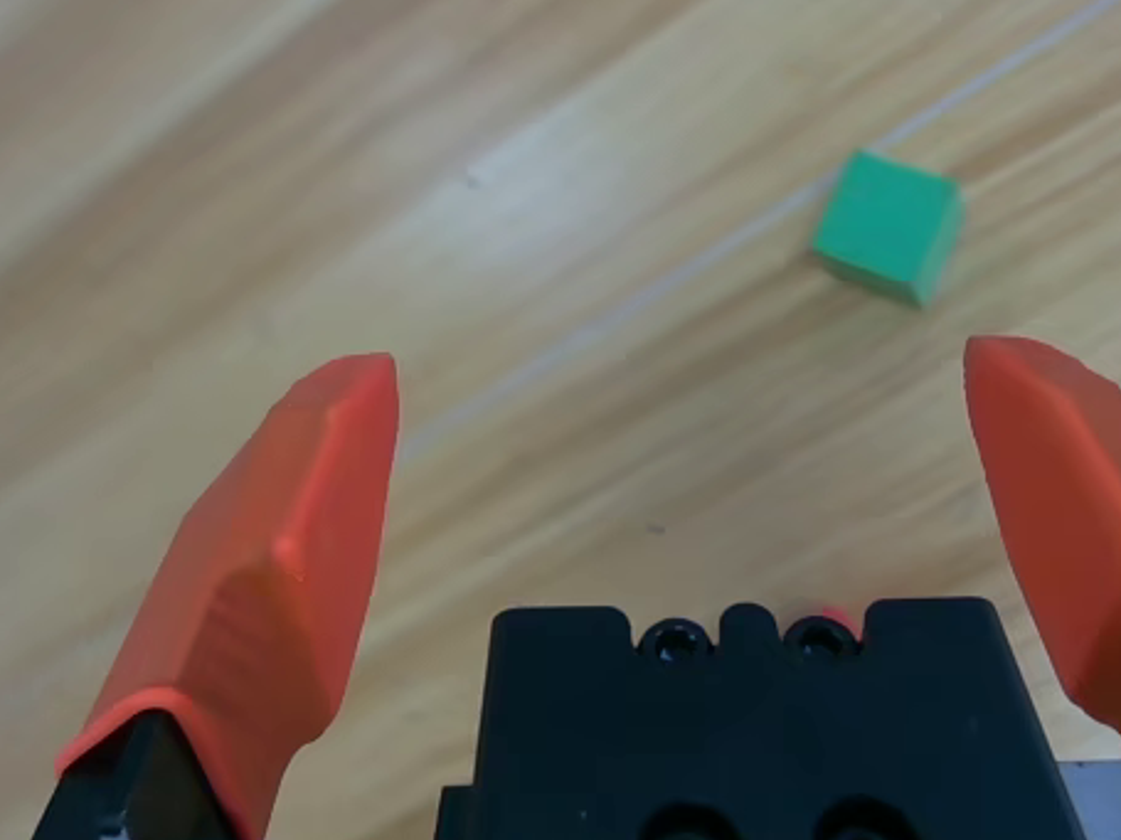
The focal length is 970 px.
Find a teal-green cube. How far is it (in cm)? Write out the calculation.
Location: (885, 235)
Edge pixels: (868, 284), (910, 168)
Apparent span = √((910 - 868)² + (284 - 168)²) = 123 px
Physical span ≈ 4.3 cm
Distance from the camera = focal length · physical span / apparent span = 970 · 4.3 / 123 = 33.9 cm
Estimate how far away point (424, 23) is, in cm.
48.8
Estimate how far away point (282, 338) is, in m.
0.486
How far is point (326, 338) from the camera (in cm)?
47.6
